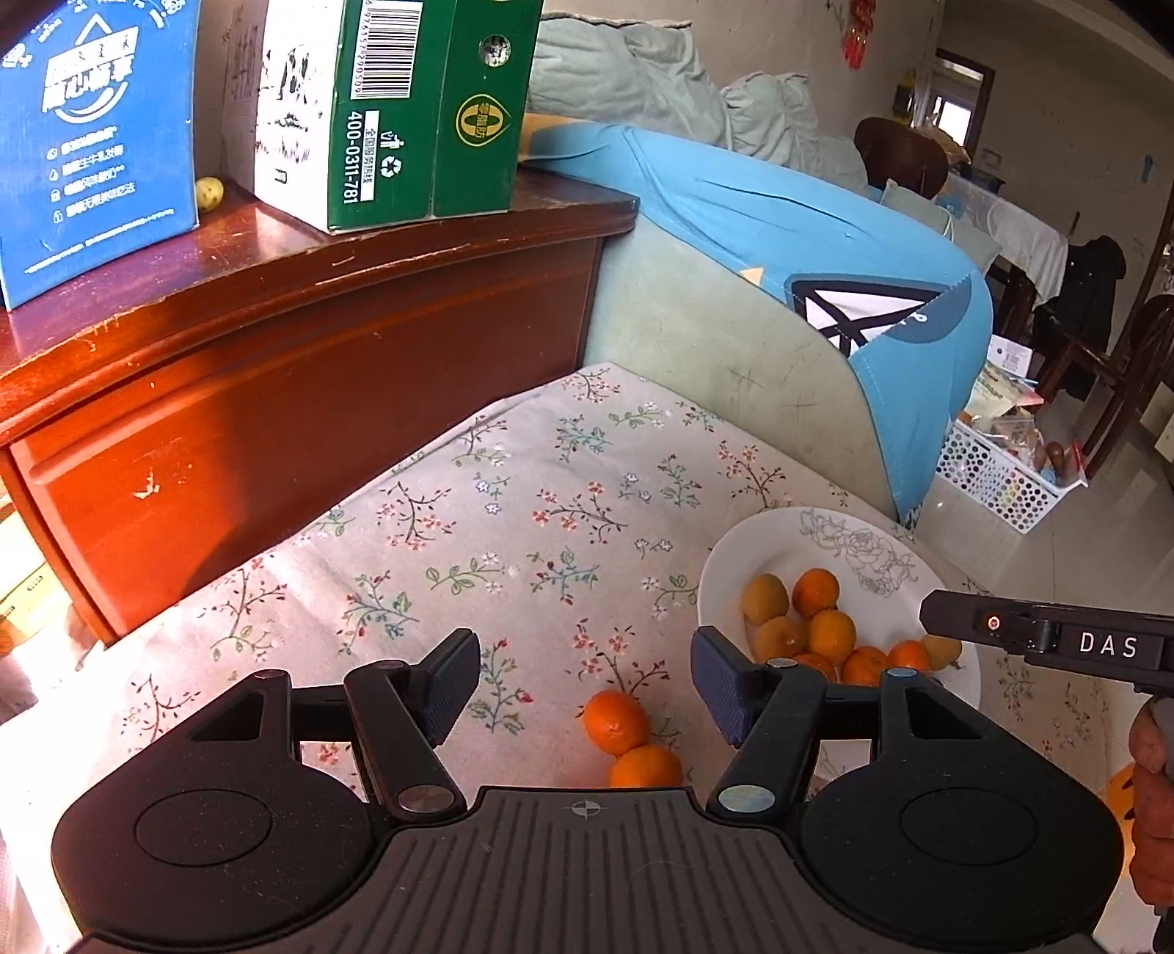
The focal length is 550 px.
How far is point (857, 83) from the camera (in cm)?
144.3
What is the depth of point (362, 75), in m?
0.175
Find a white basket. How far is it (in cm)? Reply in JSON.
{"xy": [980, 468], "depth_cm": 102.9}
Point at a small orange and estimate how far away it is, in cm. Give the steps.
Location: (617, 723)
Endpoints: (587, 735), (642, 708)
Span in the image = sqrt((642 - 587)**2 + (735 - 708)**2) = 61 px
Actual span ~ 2.8 cm
Depth = focal length * actual span / span in the image = 550 * 2.8 / 61 = 25.2 cm
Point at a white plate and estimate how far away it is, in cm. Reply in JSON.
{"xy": [886, 581], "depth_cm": 34.2}
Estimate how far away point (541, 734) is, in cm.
24.6
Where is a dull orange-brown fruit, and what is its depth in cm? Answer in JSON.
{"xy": [817, 591], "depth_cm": 29.5}
